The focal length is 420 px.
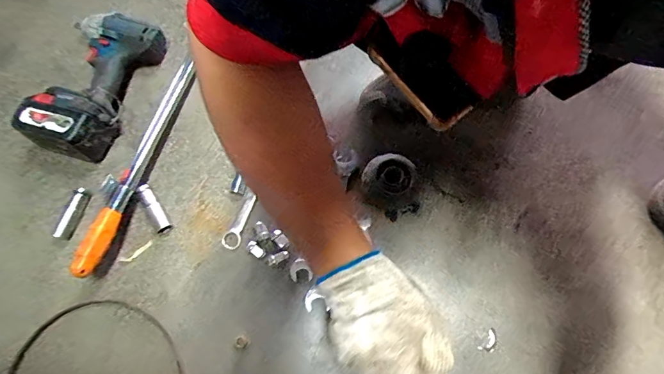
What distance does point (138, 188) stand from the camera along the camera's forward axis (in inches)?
24.48

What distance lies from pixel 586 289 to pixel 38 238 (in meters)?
0.805

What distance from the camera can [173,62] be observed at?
716mm

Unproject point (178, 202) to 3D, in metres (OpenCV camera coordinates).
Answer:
(-0.234, 0.024, 0.638)

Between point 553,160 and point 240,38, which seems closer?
point 240,38

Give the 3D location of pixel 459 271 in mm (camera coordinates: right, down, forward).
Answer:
(187, 123, 608)

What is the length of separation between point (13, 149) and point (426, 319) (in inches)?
26.28

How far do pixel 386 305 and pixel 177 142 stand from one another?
0.481 m

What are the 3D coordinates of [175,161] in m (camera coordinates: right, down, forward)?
(-0.247, -0.040, 0.663)

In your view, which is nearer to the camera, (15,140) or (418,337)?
(418,337)

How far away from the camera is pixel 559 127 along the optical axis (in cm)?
68.0

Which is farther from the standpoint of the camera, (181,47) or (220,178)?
(181,47)

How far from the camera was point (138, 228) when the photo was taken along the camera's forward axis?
631mm

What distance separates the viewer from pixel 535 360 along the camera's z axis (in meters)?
0.560

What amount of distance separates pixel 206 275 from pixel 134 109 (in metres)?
0.303

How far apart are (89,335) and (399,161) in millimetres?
505

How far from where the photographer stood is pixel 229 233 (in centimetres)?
61.8

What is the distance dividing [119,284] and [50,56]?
1.277 feet

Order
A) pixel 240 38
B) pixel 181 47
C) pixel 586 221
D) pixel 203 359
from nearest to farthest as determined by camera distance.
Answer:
pixel 240 38
pixel 203 359
pixel 586 221
pixel 181 47

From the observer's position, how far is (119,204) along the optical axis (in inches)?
23.25

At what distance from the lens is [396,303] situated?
1.073 ft

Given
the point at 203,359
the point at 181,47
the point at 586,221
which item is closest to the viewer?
the point at 203,359

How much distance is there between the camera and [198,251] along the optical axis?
0.621 meters
